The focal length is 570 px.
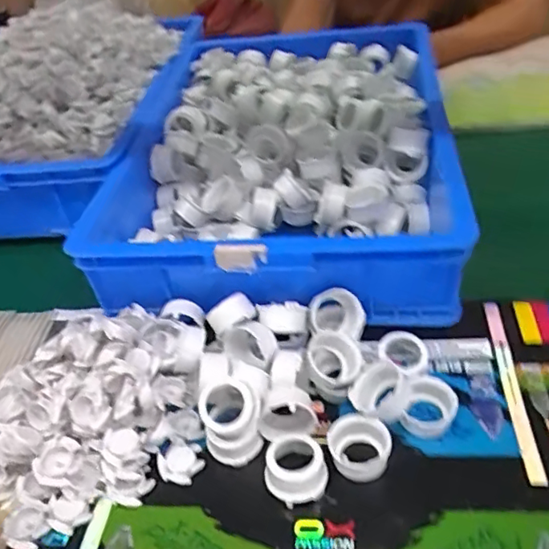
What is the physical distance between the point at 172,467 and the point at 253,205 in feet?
1.11

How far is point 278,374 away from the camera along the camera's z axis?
54.7 cm

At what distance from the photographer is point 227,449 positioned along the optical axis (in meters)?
0.52

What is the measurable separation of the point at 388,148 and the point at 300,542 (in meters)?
0.48

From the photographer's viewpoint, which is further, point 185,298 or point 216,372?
point 185,298

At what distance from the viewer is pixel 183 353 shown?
22.17 inches

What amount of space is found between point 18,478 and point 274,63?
2.543 feet

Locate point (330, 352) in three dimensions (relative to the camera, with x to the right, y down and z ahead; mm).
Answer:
(57, 79, 576)

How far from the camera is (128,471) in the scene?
50.5 cm

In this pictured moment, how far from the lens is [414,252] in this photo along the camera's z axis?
531 millimetres

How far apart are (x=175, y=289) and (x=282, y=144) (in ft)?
0.92

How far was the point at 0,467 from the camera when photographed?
21.37 inches

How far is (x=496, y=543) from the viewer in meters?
0.44

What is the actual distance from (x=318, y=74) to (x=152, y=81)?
0.29 meters

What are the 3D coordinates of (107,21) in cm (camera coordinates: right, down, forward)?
(-29.2, -44.5, 99.7)

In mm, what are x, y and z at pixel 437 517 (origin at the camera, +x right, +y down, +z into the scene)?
(131, 195, 456)

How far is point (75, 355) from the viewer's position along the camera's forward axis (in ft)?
1.89

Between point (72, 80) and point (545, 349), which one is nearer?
point (545, 349)

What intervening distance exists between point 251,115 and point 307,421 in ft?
1.66

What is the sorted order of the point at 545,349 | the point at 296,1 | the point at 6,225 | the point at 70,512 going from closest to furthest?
the point at 70,512
the point at 545,349
the point at 6,225
the point at 296,1

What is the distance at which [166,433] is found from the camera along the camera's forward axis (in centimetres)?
53.7

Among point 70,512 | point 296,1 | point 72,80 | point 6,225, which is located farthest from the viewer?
point 296,1
